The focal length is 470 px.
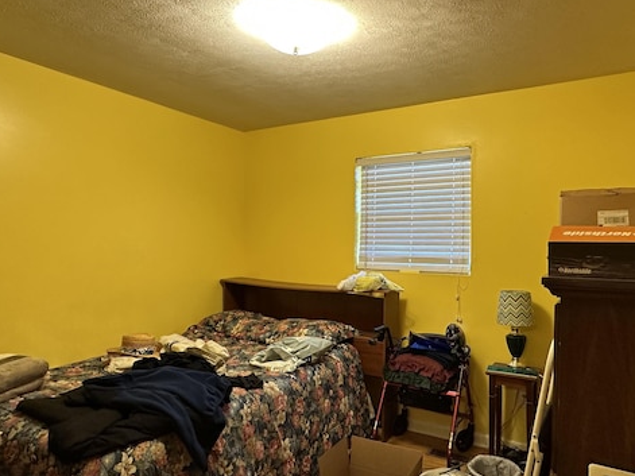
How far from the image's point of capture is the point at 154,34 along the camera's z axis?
7.83ft

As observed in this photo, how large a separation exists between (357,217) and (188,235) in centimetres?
140

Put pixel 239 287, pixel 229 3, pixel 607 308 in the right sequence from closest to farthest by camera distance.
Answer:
pixel 607 308 < pixel 229 3 < pixel 239 287

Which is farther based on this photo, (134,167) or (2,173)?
(134,167)

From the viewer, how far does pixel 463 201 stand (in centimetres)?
333

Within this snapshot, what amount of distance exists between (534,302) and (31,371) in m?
2.93

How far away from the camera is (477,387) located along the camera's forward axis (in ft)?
10.5

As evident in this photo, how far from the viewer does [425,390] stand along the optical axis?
114 inches

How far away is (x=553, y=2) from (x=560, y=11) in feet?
0.34

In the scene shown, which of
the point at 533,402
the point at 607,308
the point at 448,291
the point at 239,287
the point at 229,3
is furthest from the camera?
the point at 239,287

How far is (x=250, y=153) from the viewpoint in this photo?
14.4 feet

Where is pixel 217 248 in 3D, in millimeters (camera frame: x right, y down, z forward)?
(-875, 97, 4131)

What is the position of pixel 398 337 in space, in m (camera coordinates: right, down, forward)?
(0.62, 0.76, 3.53)

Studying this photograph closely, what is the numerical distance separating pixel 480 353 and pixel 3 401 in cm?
278

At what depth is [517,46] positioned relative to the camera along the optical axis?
2.43 metres

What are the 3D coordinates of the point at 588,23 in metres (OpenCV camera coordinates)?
(1.27, -1.00, 2.16)

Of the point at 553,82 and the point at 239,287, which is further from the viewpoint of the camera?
the point at 239,287

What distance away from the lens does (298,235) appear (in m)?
4.06

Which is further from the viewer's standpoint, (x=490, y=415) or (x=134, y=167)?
(x=134, y=167)

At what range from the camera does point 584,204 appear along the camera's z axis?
207cm

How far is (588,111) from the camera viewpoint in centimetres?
286

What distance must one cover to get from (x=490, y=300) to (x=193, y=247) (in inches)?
92.8

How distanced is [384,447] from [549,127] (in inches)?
87.5
